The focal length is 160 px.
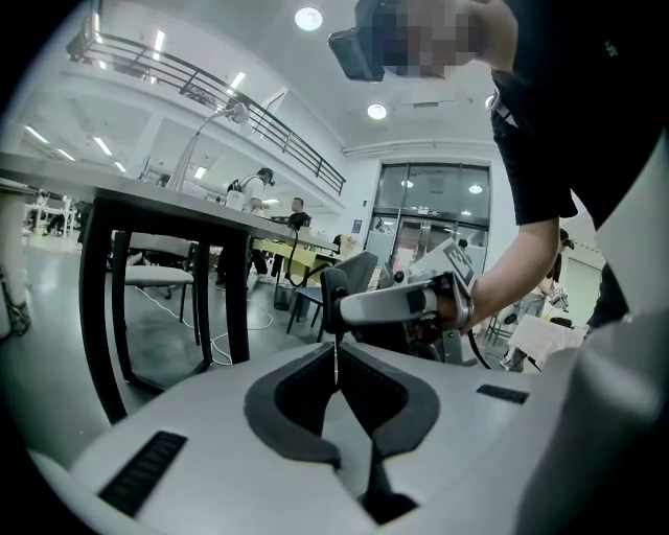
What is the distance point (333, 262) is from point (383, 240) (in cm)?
325.9

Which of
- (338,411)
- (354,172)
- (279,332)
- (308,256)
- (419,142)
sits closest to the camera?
(338,411)

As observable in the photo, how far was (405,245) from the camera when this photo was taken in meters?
4.39

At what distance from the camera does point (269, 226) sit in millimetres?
232

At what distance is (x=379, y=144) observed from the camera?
4.16m

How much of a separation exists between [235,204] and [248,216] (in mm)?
585

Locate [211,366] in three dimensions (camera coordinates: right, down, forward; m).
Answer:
(-0.669, 0.538, 0.650)

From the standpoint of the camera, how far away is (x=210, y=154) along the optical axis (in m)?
2.48

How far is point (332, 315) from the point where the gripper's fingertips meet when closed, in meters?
0.03

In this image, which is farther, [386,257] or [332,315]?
[386,257]

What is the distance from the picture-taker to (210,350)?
2.081 ft

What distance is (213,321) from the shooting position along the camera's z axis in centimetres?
107.3

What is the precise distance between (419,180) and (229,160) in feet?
17.04

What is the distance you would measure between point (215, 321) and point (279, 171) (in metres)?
3.32

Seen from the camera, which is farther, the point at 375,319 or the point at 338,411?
the point at 338,411

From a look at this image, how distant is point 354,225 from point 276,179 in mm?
2707

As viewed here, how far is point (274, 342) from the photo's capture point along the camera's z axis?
3.589ft

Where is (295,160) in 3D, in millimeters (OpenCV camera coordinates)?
(-1020, -2782, 3588)

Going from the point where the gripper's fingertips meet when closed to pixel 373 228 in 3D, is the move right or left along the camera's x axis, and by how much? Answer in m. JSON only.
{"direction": "right", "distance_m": 1.242}

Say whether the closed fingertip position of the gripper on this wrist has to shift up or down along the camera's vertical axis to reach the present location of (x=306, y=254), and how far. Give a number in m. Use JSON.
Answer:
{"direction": "up", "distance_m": 0.182}

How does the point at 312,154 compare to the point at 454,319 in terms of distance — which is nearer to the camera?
the point at 454,319

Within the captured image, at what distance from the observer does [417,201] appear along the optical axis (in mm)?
4234

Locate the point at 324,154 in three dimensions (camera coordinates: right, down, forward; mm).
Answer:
(-316, -3536, 4311)

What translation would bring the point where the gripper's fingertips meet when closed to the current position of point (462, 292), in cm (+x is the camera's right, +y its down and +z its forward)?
(13.3, -2.6, 3.6)

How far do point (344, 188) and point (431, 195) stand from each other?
9.460ft

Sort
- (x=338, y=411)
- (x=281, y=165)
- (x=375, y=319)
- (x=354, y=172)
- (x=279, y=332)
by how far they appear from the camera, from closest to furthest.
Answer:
1. (x=375, y=319)
2. (x=338, y=411)
3. (x=279, y=332)
4. (x=281, y=165)
5. (x=354, y=172)

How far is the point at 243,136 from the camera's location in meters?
2.20
